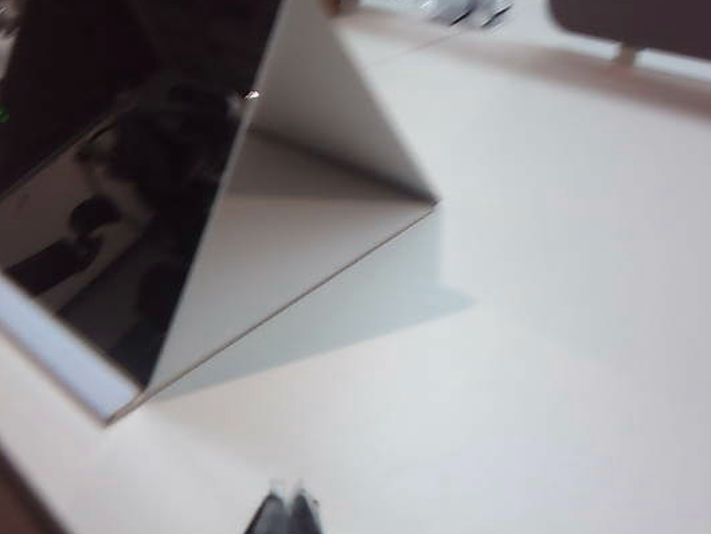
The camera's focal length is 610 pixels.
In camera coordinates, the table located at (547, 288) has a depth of 34.5 cm.
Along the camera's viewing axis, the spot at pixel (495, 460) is 25.0 cm out.
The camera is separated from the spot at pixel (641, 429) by 26.5 cm.
